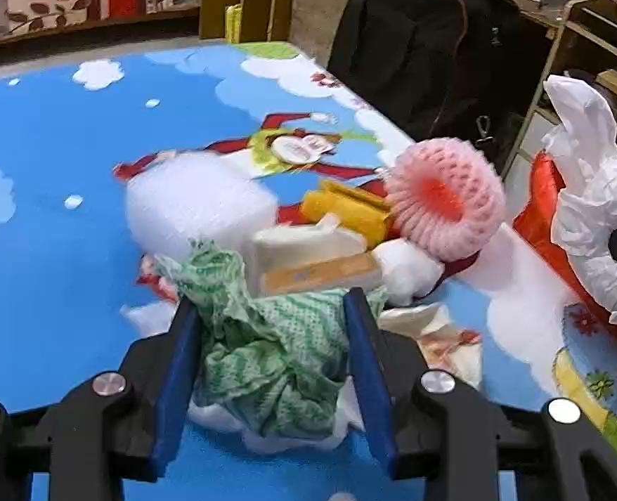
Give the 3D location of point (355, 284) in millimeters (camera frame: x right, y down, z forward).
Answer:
(25, 18, 228)

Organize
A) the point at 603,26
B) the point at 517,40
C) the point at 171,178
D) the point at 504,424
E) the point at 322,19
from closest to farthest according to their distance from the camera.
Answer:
the point at 504,424 < the point at 171,178 < the point at 603,26 < the point at 517,40 < the point at 322,19

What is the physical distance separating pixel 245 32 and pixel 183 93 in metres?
1.49

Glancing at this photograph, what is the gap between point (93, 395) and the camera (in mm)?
69

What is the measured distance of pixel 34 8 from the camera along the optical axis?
152.3 centimetres

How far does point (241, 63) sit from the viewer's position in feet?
1.59

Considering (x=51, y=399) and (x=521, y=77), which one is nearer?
(x=51, y=399)

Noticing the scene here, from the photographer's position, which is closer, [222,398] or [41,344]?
[222,398]

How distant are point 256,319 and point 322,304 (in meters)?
0.02

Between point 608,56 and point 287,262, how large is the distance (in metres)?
0.92

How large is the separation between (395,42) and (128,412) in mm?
954

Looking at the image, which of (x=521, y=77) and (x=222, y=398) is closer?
(x=222, y=398)

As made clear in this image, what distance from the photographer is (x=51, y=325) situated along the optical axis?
207 mm

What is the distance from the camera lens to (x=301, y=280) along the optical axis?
0.719 ft

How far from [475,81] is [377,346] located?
2.834 feet

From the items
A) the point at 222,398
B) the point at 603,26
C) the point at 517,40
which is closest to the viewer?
the point at 222,398

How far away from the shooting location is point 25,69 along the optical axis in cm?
163.2

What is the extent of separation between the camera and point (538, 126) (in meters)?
0.82

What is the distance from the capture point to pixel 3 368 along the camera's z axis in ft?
0.59

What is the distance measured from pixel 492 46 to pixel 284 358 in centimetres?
87.3

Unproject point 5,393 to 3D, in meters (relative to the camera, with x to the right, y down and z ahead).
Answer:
(-0.150, 0.079, 0.172)

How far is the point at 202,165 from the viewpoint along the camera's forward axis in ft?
0.79

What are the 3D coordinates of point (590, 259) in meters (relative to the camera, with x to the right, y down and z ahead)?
(0.155, 0.010, 0.202)
